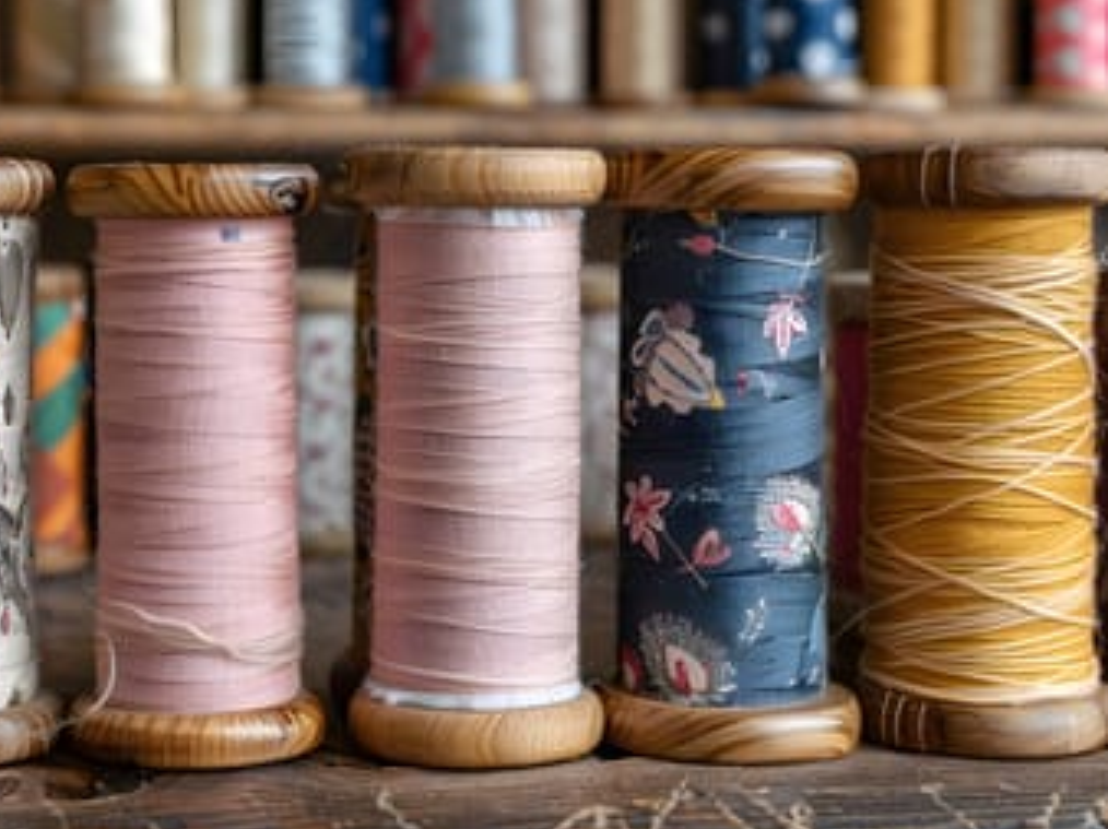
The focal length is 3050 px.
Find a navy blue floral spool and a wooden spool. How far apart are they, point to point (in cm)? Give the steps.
Navy blue floral spool: pixel (726, 460), depth ≈ 49.6 cm
Wooden spool: pixel (735, 194), depth ≈ 49.0 cm
Difference in the image plane ≈ 4.3 cm
Depth difference = 49.6 − 49.0 = 0.6 cm
Distance = √(difference in the image plane² + depth difference²) = √(4.3² + 0.6²) = 4.3 cm
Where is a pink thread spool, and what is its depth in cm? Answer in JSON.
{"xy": [476, 457], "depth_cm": 49.1}
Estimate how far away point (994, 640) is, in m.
0.50
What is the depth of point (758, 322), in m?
0.50
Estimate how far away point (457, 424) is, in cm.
49.1
